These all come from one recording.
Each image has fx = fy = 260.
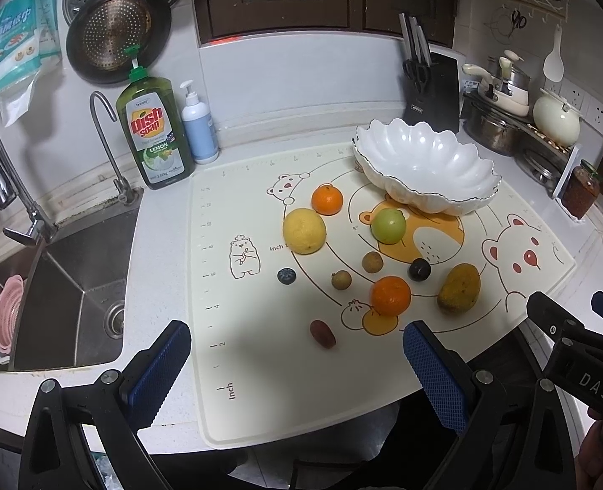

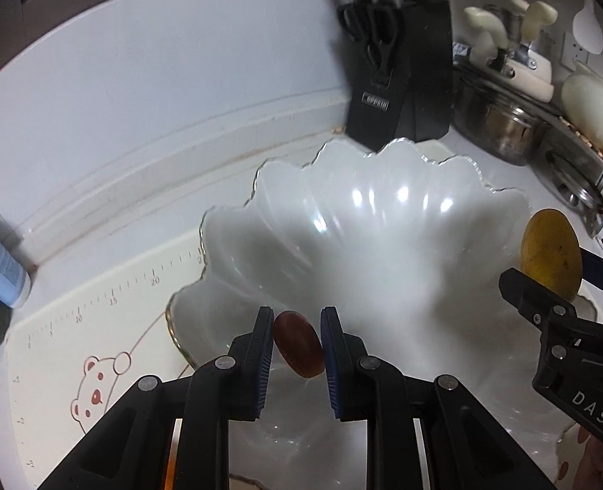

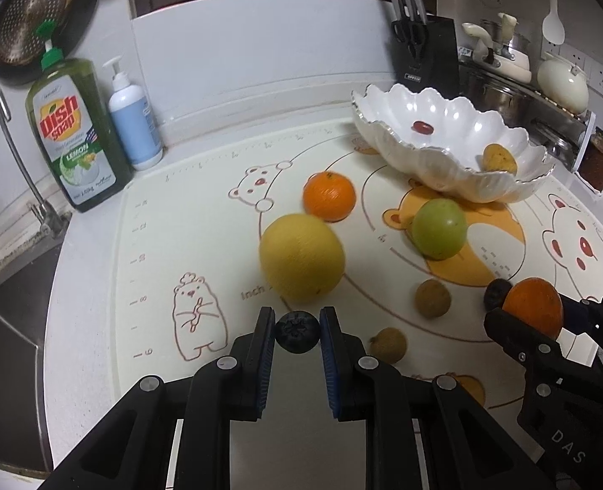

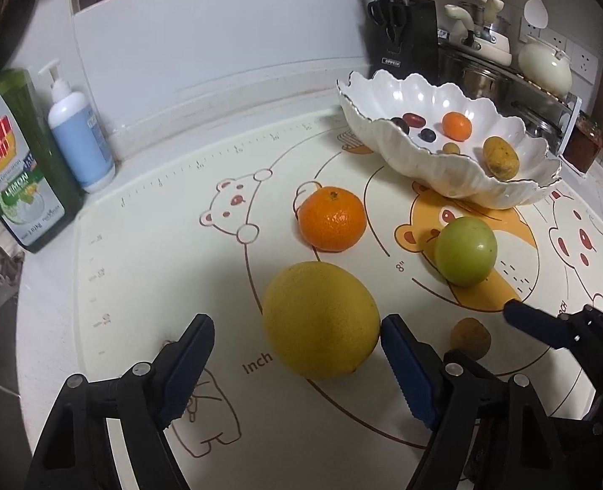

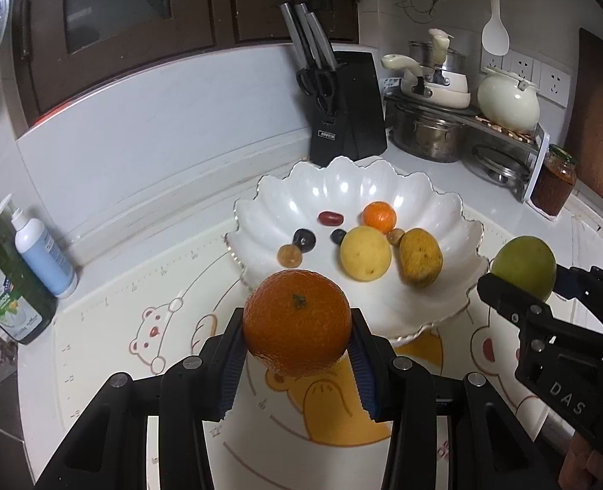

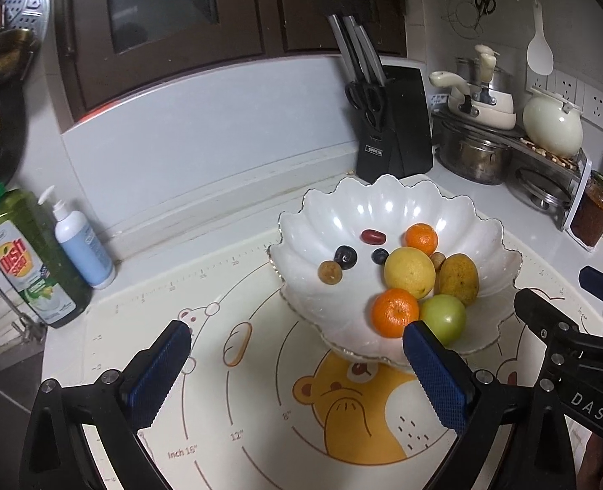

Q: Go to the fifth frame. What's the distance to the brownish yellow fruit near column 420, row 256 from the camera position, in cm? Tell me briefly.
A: The brownish yellow fruit near column 420, row 256 sits about 25.7 centimetres away.
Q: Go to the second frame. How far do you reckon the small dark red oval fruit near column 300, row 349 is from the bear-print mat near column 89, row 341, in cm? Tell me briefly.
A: The distance is about 20.1 centimetres.
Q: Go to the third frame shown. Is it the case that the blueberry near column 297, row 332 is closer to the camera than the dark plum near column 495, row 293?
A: yep
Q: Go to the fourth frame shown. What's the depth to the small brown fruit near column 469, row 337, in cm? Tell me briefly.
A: 11.9 centimetres.
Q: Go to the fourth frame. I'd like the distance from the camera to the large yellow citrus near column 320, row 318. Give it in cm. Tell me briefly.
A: It's 10.0 centimetres away.
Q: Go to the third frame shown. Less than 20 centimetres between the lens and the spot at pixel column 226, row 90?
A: nope
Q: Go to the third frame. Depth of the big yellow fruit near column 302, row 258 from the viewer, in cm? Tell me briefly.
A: Its depth is about 14.4 centimetres.
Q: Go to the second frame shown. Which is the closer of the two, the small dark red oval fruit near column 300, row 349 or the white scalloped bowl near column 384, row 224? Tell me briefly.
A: The small dark red oval fruit is nearer.
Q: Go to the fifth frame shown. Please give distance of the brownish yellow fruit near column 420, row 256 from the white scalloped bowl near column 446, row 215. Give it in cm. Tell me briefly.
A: Best guess: 8.9 centimetres.
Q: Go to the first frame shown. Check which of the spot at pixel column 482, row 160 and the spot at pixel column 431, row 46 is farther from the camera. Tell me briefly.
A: I think the spot at pixel column 431, row 46.
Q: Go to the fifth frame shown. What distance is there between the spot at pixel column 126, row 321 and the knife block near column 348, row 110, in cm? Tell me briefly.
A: About 46.4 centimetres, straight-line.
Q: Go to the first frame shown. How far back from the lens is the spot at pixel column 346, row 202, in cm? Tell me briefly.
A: Roughly 41.0 centimetres.
